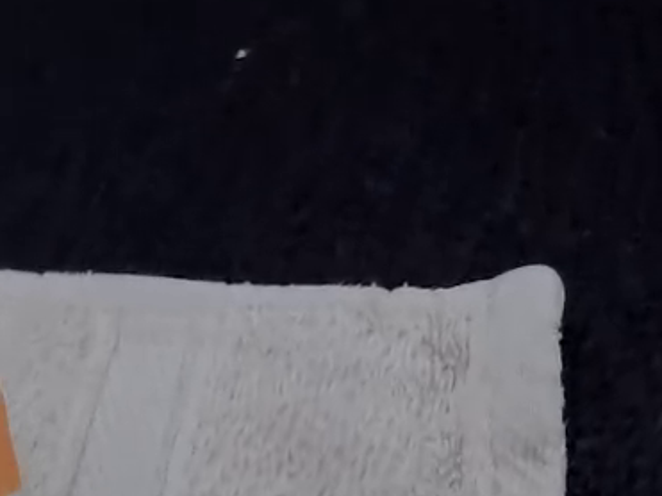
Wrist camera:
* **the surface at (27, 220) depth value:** 8.2 inches
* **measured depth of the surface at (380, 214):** 7.4 inches
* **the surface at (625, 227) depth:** 6.9 inches
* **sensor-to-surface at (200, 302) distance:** 7.2 inches
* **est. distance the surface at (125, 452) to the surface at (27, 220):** 2.6 inches
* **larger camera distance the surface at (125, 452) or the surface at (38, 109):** the surface at (38, 109)
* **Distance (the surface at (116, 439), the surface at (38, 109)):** 3.8 inches
